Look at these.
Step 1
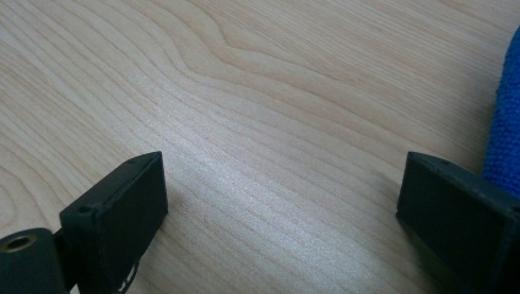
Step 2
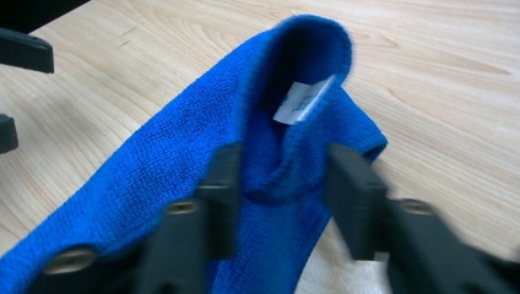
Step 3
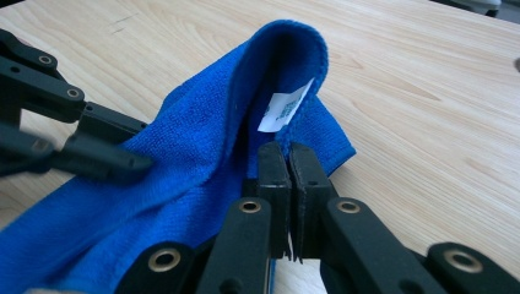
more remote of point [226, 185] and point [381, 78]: point [381, 78]
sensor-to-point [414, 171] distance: 18 cm
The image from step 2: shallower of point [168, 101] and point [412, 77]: point [412, 77]
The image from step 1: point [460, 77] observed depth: 13 cm
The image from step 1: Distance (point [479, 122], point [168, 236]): 14 cm
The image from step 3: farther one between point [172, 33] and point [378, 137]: point [172, 33]
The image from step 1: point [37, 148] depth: 11 cm
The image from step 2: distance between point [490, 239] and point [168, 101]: 22 cm
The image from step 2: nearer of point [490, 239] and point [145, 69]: point [490, 239]
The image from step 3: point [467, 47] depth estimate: 28 cm
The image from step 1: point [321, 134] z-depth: 11 cm
